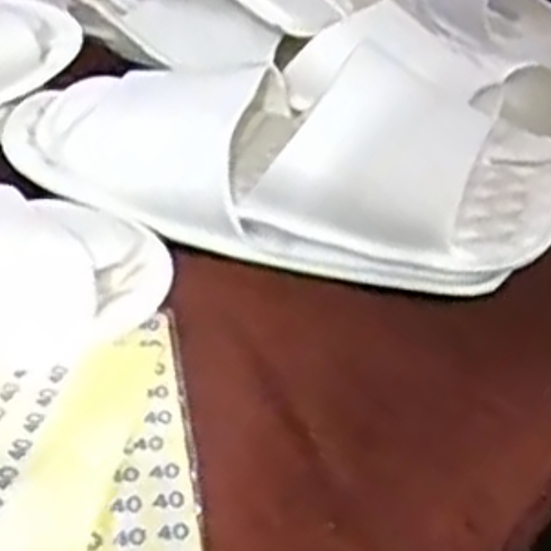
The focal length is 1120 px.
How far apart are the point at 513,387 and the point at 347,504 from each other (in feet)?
0.383

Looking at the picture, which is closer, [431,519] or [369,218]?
[431,519]

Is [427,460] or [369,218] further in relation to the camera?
[369,218]

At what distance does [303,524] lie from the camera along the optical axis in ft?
1.267

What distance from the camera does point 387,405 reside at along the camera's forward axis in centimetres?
44.2

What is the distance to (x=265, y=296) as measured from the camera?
48.8cm

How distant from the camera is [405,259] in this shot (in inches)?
19.30

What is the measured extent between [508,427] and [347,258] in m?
0.101

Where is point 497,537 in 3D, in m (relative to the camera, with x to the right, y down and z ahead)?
(0.082, 0.096, 0.421)

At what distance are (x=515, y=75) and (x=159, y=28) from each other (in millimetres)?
275

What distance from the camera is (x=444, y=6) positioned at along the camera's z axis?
3.250ft

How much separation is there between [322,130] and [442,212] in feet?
0.219

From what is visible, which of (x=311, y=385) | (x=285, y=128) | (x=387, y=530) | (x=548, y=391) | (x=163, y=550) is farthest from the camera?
(x=285, y=128)

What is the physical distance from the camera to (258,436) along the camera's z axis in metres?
0.415

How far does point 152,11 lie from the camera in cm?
62.2

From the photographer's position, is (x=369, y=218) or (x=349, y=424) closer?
(x=349, y=424)

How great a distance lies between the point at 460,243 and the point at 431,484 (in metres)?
0.117

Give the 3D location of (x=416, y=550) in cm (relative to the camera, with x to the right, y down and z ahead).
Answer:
(5.0, 9.5, 40.1)

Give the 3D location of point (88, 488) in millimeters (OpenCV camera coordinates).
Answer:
(-63, 71, 387)

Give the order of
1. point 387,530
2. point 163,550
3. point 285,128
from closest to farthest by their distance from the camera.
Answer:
point 163,550 → point 387,530 → point 285,128

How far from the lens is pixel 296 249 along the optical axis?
50.6cm

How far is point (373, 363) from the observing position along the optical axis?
0.460 m

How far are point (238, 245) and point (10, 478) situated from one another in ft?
0.552
